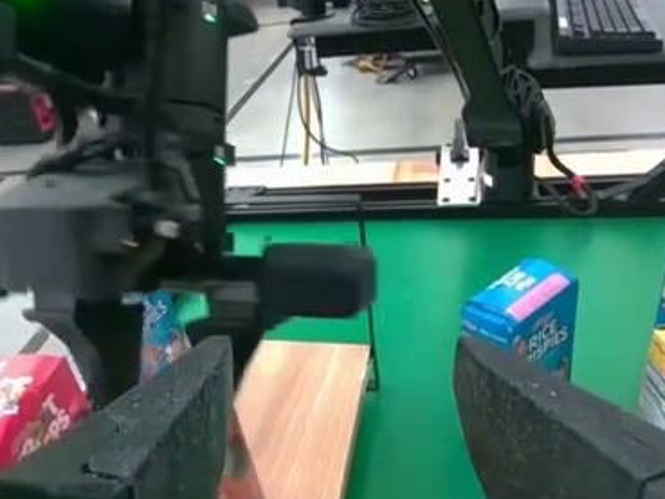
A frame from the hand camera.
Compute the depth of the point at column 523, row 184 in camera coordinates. The depth is 27.1 inches.
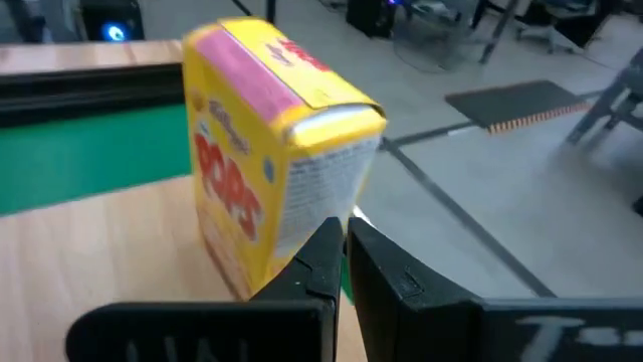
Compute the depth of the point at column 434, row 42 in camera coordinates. The depth is 126.4 inches.
